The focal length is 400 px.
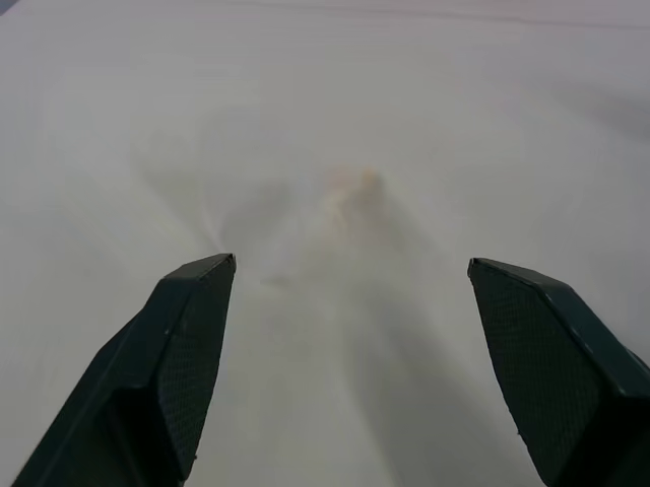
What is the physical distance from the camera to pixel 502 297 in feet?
0.28

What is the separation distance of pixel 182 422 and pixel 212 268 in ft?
0.10

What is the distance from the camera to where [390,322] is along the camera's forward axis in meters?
0.15

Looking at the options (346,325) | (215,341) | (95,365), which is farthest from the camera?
(346,325)

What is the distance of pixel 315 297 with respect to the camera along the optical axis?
16.3 cm

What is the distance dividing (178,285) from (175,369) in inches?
0.64

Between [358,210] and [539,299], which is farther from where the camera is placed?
[358,210]

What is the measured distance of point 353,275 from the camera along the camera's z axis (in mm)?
172

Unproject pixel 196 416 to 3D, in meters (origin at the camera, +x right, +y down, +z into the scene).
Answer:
(-0.023, 0.031, 0.070)

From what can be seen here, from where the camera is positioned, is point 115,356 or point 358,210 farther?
point 358,210

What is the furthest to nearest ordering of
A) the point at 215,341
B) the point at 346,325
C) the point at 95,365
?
1. the point at 346,325
2. the point at 215,341
3. the point at 95,365

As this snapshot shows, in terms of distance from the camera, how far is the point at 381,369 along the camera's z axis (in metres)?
0.14

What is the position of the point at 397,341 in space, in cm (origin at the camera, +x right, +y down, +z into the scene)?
(2.7, 3.6, 14.8)

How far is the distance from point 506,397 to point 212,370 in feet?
0.20

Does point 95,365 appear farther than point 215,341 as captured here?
No

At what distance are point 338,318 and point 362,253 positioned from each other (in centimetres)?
3.7

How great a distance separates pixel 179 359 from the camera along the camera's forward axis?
64mm

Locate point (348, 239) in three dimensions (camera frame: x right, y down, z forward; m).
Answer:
(0.012, -0.002, 0.187)

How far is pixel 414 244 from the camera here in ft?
0.60

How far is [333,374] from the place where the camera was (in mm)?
139

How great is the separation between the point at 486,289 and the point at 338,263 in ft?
0.29

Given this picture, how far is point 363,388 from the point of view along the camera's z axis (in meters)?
0.14

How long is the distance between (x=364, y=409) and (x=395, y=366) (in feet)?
0.06
